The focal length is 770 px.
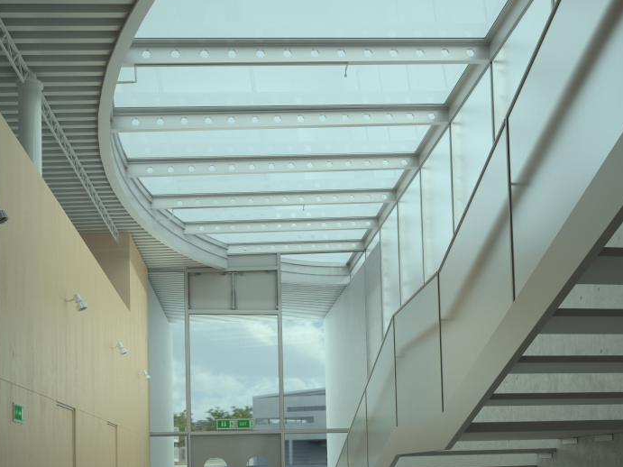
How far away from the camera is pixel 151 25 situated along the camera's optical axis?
8744 mm

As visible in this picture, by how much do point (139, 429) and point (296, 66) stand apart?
7.63 m

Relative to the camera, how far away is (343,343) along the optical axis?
668 inches

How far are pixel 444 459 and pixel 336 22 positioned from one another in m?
5.72

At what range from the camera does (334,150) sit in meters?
12.4

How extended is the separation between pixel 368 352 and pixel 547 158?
530 inches

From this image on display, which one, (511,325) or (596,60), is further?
(511,325)

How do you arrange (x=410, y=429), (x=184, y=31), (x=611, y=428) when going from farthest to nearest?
(x=184, y=31), (x=410, y=429), (x=611, y=428)

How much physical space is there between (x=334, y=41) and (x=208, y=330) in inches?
351

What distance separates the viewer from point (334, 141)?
12106mm

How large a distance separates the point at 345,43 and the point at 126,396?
673 cm

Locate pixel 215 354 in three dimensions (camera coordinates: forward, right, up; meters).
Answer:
(16.61, -2.09, -2.58)

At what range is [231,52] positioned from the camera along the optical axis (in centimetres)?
938

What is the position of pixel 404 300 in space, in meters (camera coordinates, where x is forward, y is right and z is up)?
(13.53, 1.62, -1.15)

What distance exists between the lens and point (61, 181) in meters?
11.5

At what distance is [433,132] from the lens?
11.9 metres

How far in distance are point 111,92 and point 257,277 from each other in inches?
345

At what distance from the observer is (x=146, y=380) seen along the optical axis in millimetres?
15709

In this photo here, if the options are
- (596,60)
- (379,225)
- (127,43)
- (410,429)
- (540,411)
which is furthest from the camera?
(379,225)

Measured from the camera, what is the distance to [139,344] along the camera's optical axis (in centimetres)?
1478

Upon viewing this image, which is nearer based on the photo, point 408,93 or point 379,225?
point 408,93

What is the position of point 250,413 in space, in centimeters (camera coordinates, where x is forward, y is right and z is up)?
(1630, -135, -382)
